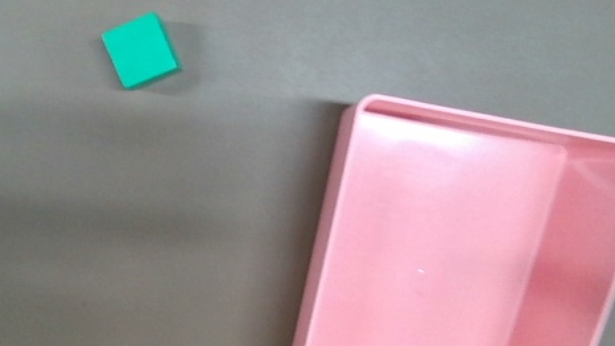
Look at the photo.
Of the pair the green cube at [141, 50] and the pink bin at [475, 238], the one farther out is the pink bin.
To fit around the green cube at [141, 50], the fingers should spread 50 millimeters.
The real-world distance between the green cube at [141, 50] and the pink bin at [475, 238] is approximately 366 millimeters.
